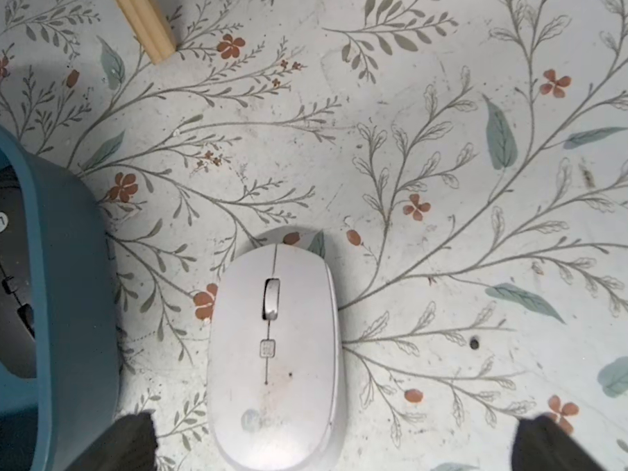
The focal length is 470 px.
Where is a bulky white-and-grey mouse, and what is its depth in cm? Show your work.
Pixel: (277, 368)
Opposite edges: (208, 370), (342, 370)
Size in pixels = 342 − 208 = 134 px
Actual size ≈ 5.7 cm
Distance from the camera = focal length × actual size ÷ size in pixels = 470 × 5.7 ÷ 134 = 20.0 cm
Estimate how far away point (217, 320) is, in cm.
20.8
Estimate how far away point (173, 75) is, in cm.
25.5
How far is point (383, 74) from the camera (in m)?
0.24
